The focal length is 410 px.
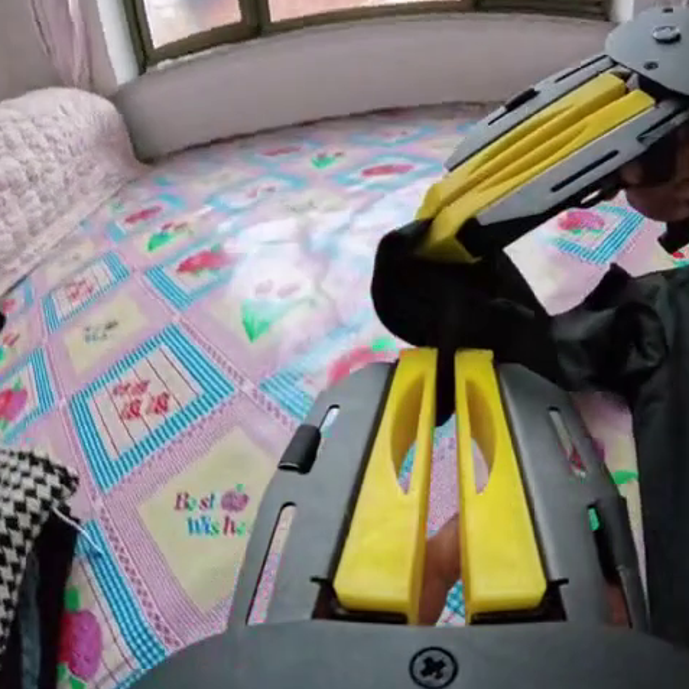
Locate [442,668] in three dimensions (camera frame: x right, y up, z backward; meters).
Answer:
(0.011, -0.046, -0.046)

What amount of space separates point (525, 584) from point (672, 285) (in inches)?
28.08

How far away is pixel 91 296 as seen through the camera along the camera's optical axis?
0.96 meters

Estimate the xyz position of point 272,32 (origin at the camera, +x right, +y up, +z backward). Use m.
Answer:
(-0.413, 1.413, -1.581)

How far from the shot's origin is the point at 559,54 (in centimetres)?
132.4

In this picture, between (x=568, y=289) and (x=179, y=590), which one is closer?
(x=179, y=590)

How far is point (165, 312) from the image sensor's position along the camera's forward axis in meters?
0.82

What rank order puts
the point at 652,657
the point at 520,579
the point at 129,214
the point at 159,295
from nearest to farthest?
the point at 652,657 → the point at 520,579 → the point at 159,295 → the point at 129,214

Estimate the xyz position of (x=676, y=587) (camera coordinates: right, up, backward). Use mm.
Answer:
(307, -242, -259)

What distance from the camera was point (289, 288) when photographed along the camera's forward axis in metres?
0.78

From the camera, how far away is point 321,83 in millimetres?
1581

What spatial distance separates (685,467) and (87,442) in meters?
0.86

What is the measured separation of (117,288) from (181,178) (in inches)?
28.60

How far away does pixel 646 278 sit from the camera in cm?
55.6

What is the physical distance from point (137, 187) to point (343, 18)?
1129 millimetres

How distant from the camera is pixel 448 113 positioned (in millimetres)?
1485

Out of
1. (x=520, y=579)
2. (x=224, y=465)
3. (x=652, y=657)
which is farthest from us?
(x=224, y=465)

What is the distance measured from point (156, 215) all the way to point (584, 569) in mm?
1429

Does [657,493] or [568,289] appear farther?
[568,289]

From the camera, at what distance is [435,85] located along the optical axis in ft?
5.03

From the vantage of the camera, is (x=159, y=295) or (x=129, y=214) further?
(x=129, y=214)

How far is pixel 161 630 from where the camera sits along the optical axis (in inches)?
14.95

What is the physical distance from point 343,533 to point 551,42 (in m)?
1.99
